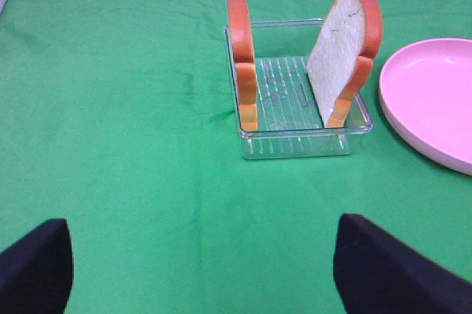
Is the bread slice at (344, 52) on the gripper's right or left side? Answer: right
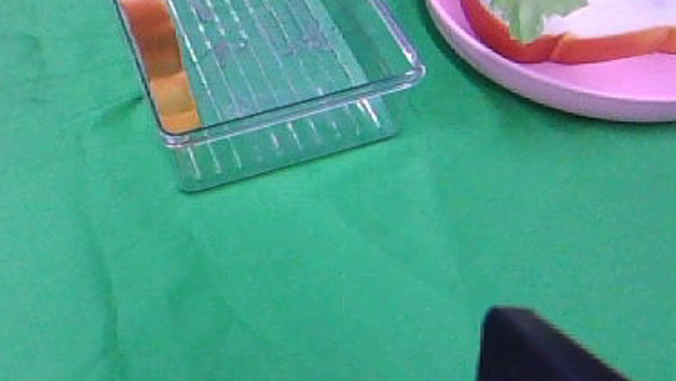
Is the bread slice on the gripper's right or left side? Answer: right
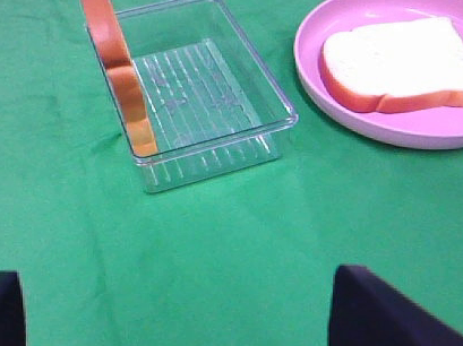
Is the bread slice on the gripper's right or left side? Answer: right
